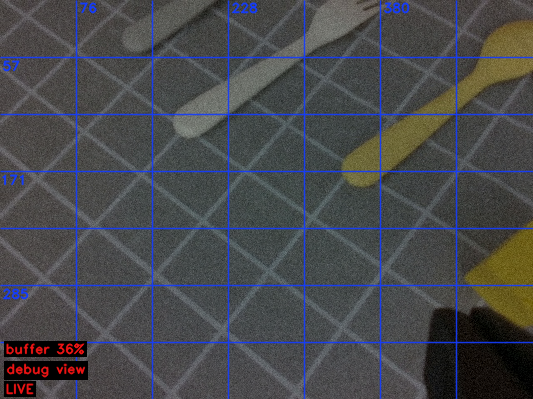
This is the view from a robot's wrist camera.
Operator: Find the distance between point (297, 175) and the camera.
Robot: 0.290 m
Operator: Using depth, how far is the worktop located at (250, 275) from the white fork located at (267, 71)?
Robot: 0.126 m
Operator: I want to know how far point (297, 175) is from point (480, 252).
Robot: 0.106 m
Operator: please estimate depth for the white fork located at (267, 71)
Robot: 0.308 m
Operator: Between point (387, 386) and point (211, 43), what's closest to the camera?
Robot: point (387, 386)
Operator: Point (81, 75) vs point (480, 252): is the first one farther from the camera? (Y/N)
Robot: Y
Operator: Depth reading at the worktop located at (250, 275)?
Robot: 0.272 m
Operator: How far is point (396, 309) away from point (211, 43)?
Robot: 0.199 m
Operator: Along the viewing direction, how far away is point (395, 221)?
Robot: 0.277 m
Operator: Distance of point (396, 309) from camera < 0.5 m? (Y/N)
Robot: Y
